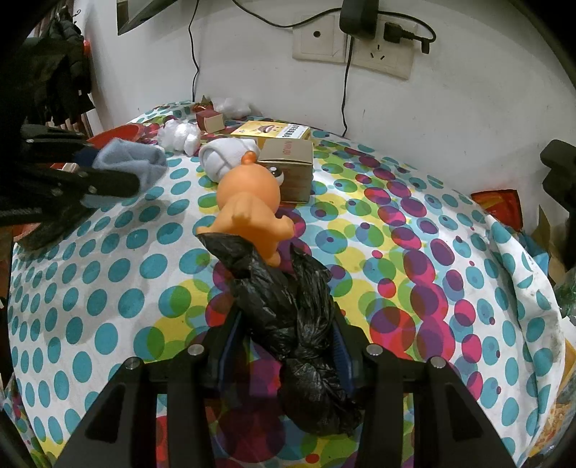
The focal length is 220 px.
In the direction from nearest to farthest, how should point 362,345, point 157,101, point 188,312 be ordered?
point 362,345
point 188,312
point 157,101

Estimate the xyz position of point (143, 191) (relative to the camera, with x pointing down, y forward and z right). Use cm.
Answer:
(-4.4, 14.2, -10.8)

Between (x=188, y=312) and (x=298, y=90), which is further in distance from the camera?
(x=298, y=90)

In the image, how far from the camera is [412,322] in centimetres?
12.1

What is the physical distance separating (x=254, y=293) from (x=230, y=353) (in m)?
0.03

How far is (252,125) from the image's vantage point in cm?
24.5

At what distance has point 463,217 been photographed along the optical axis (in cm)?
18.8

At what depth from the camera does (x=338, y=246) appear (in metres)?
0.16

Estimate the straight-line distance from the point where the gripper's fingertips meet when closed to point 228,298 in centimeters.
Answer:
3.6

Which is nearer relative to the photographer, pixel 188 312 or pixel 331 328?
pixel 331 328

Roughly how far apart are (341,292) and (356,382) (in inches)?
3.03

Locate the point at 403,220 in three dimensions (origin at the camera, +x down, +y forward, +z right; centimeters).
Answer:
(-2.5, 18.0, 10.9)

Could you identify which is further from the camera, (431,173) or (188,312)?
(431,173)

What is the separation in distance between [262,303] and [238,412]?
6.2 centimetres

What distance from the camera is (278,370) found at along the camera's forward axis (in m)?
0.10

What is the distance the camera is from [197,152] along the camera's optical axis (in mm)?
264

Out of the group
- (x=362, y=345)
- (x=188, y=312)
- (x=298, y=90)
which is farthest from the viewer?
(x=298, y=90)

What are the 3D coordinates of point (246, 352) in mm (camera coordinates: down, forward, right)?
(57, 112, -21)

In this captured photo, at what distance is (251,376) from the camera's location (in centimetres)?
10.3

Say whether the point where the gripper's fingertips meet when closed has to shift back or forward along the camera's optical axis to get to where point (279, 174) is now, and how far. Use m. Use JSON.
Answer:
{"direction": "forward", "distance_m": 0.021}

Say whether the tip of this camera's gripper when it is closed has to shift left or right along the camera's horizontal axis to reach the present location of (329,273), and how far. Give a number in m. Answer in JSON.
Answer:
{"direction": "right", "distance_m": 0.023}

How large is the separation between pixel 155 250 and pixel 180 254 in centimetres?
2.6

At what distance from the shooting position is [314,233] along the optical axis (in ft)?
0.56

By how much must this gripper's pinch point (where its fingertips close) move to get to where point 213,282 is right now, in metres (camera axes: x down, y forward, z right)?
(-0.014, 0.012, -0.048)

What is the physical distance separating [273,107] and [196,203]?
9.81 inches

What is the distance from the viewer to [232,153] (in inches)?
6.90

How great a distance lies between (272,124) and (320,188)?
0.12m
